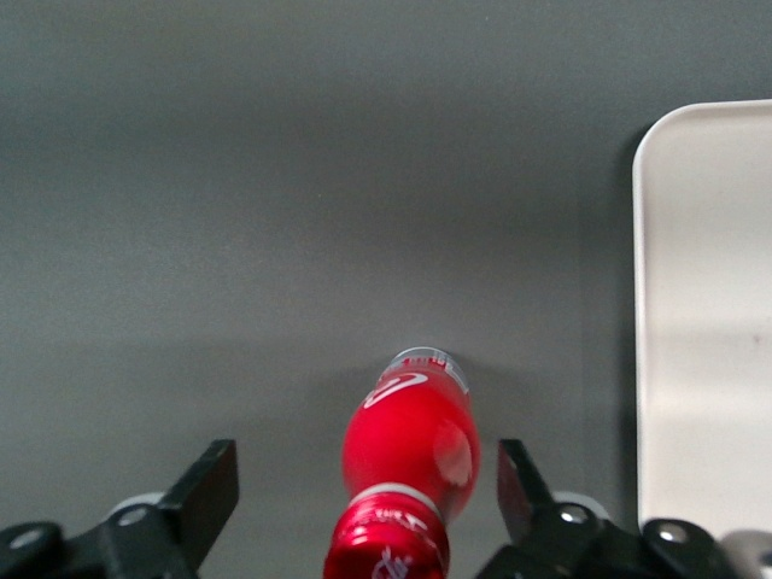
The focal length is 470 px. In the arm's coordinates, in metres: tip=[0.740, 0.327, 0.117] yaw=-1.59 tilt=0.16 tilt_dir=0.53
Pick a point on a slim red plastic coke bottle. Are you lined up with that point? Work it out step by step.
Slim red plastic coke bottle: at (413, 449)
Spot straight below the gripper: (362, 449)
Error right in the image ≈ 0.017 m
Error up in the image ≈ 0.003 m
Image right, in the arm's axes = (cos(yaw), sin(yaw)) = (cos(-1.59), sin(-1.59)) = (-0.019, -1.000)
Image up, in the arm's axes = (-sin(yaw), cos(yaw)) = (1.000, -0.019)
Move = error right × image right + error up × image up = 0.017 × (-0.019, -1.000) + 0.003 × (1.000, -0.019) = (0.003, -0.017) m
Goal = tip + move = (0.740, 0.327) + (0.003, -0.017) = (0.743, 0.310) m
Distance to move = √(0.003² + (-0.017)²) = 0.017 m
Lined up (within 0.02 m)? 0.017 < 0.02, so yes
